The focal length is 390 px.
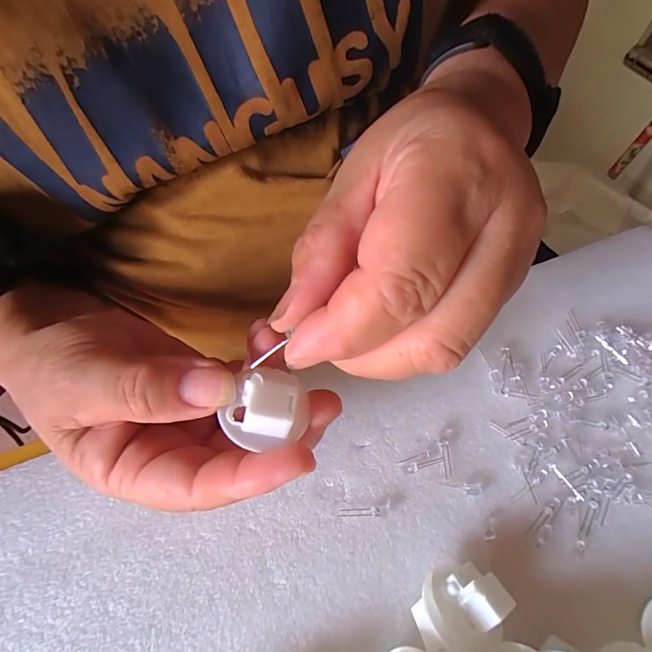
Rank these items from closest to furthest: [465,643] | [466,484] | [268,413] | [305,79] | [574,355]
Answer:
[268,413] → [465,643] → [305,79] → [466,484] → [574,355]

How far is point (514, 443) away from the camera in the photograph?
0.210 m

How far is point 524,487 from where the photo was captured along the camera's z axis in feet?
0.652

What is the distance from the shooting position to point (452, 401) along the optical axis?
0.730ft

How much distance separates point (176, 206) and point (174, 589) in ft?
0.625

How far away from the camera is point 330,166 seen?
0.219m

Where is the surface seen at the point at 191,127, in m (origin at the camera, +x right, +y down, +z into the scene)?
(-0.060, -0.089, 0.176)

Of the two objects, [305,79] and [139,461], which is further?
[305,79]

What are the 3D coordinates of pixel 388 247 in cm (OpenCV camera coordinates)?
(1.5, -1.9, 9.4)

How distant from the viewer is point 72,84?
0.156 metres

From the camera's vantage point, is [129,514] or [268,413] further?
[129,514]

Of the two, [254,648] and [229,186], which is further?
[229,186]

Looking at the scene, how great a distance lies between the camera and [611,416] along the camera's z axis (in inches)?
8.49

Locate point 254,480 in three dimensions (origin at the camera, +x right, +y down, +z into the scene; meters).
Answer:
(-0.023, 0.051, 0.128)

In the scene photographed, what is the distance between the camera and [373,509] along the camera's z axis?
0.194 metres

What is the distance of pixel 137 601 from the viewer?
0.579 ft

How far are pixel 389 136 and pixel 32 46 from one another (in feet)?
0.460

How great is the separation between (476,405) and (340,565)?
11.1 cm

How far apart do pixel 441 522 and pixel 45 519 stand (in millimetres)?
195

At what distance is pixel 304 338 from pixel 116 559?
0.159 meters

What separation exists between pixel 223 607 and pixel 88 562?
0.221ft

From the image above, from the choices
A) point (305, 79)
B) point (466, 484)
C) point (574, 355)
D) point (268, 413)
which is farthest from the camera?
point (574, 355)

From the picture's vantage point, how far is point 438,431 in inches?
8.43
